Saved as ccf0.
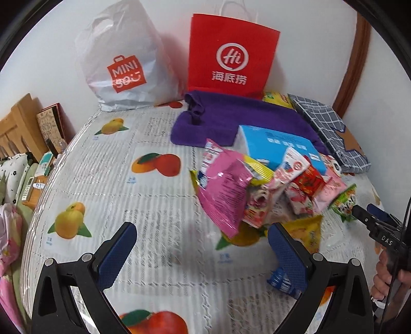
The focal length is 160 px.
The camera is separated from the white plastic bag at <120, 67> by 10.9 inches.
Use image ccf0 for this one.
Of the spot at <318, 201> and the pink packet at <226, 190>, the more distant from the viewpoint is the spot at <318, 201>.
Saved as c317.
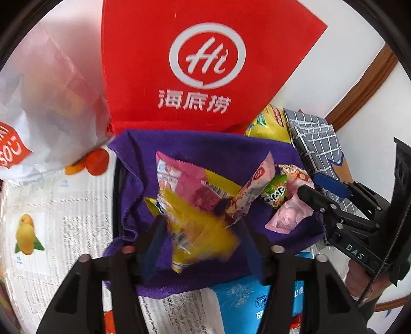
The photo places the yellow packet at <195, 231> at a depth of 5.4 inches.
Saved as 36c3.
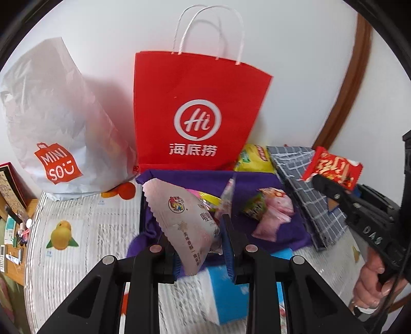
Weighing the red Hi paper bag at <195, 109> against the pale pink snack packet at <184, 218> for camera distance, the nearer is the pale pink snack packet.
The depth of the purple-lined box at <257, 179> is 15.3 inches.
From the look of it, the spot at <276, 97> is 14.8 inches from the camera.
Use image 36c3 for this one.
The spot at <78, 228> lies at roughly 8.9 inches from the camera.
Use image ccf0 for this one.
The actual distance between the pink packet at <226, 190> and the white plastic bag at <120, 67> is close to 14.9 inches.
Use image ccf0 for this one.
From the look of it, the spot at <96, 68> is 10.2 inches from the camera.
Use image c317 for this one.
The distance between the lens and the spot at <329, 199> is 4.8 inches.
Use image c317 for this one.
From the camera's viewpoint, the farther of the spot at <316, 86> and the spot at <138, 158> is the spot at <316, 86>.
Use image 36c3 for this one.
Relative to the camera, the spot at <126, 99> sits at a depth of 11.4 inches.
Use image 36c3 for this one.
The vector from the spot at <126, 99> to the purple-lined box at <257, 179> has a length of 14.6 inches.
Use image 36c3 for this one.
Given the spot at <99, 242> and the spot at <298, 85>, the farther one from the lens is the spot at <298, 85>.
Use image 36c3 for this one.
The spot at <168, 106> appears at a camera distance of 9.3 inches.
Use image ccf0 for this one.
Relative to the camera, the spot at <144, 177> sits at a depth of 9.1 inches.
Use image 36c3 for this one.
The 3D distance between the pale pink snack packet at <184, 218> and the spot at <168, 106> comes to 8.5 inches.
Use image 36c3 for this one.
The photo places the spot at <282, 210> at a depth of 11.3 inches.
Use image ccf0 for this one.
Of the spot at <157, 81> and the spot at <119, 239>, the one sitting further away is the spot at <157, 81>.
